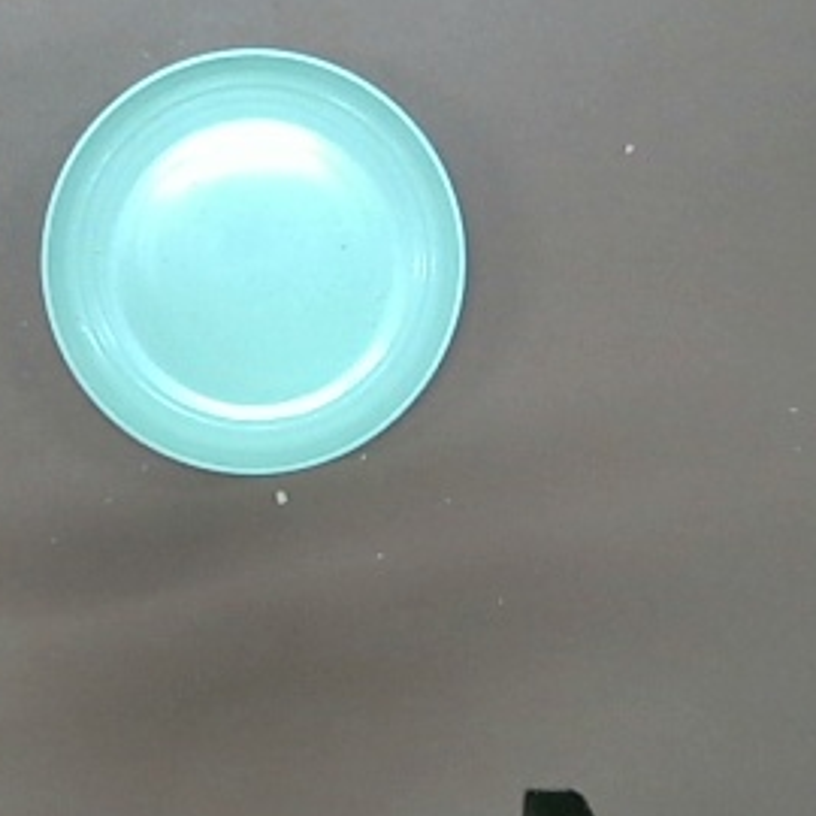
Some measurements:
Which side of the image centre has room free of the mint-green plate @ (255, 237), left or right?

right

Suppose the picture is shown in a mirror. Does the mint-green plate @ (255, 237) then appear on the right?

yes

